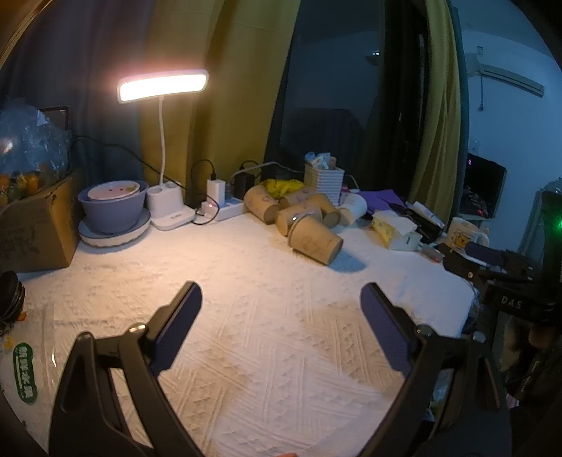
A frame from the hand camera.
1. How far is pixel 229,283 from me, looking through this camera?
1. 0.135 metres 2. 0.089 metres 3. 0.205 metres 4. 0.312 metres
4
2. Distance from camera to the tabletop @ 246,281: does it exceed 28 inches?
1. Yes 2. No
2
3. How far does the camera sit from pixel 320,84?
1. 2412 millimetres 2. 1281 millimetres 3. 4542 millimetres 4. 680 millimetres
4
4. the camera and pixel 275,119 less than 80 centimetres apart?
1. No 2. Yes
2
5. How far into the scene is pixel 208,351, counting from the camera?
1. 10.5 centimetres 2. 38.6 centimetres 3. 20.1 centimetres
3
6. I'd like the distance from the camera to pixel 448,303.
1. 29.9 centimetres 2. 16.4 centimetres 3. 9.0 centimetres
1
